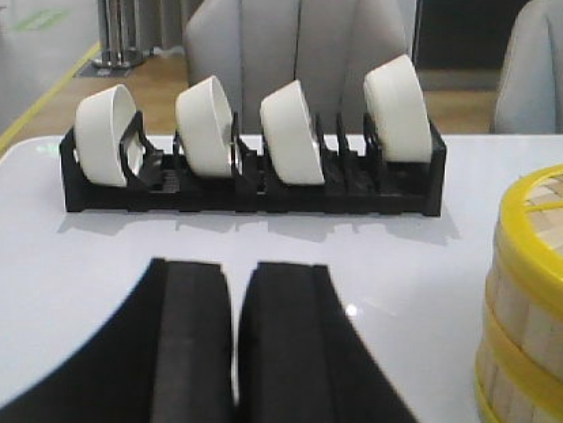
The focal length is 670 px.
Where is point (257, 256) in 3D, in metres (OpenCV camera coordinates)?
(-0.023, 0.043, 0.644)

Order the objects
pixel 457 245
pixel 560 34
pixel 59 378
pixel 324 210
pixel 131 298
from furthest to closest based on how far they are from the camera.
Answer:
pixel 560 34
pixel 324 210
pixel 457 245
pixel 131 298
pixel 59 378

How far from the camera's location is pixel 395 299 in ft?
1.930

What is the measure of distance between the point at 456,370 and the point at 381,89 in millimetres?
297

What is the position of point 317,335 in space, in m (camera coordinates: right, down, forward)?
(0.005, 0.017, 0.095)

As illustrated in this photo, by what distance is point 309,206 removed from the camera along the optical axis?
0.715 meters

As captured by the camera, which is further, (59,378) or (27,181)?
(27,181)

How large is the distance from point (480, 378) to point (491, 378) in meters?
0.023

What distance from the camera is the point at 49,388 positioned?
7.8 centimetres

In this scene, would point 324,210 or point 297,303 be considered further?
point 324,210

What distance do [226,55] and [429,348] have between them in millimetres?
1063

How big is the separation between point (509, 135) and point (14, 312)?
0.713 m

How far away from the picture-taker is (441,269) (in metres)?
0.632

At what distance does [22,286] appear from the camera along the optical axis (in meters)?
0.591

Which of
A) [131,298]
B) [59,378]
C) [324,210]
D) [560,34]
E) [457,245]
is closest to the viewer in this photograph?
[59,378]

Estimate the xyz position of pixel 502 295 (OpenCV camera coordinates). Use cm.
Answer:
(13.4, 5.1, 42.5)

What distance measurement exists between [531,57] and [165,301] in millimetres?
1026

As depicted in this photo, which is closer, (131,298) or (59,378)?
(59,378)

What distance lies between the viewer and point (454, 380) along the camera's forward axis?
1.655ft

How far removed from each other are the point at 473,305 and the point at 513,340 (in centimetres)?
16.9

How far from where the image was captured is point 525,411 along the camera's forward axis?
419 mm

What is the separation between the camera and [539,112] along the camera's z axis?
3.315ft

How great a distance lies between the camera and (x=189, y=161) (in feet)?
2.326
